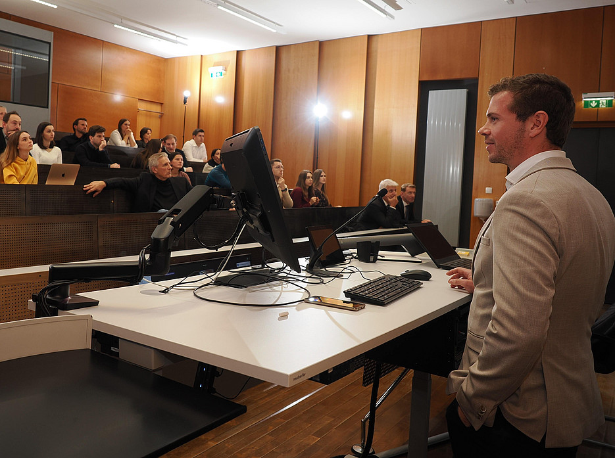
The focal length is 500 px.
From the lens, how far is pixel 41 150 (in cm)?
585

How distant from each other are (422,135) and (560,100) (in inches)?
270

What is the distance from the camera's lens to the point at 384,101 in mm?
8109

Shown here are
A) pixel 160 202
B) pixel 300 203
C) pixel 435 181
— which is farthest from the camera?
pixel 435 181

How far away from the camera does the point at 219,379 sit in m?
1.97

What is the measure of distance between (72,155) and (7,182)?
2528mm

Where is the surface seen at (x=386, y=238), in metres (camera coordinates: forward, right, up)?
(2.57, 0.41, -0.05)

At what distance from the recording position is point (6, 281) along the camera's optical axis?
6.82 feet

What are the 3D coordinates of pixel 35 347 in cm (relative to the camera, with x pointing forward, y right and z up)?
(100, -55, -24)

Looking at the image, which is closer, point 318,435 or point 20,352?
point 20,352

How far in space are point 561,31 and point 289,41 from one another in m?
4.36

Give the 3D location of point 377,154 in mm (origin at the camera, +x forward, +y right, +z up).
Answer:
(8180, 1156, 1221)

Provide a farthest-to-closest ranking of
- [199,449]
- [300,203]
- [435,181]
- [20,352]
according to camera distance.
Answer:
[435,181] → [300,203] → [199,449] → [20,352]

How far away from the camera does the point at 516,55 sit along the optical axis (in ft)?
23.4

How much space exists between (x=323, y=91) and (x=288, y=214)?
15.2ft

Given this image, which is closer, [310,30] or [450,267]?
[450,267]

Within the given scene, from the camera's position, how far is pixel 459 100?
7.50 metres

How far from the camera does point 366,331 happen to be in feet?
3.84

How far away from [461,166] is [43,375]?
7.27m

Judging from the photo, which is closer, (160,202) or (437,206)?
(160,202)

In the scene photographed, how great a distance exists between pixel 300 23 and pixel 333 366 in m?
7.80

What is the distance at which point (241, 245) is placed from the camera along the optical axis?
324 centimetres

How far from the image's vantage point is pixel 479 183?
7.39 meters
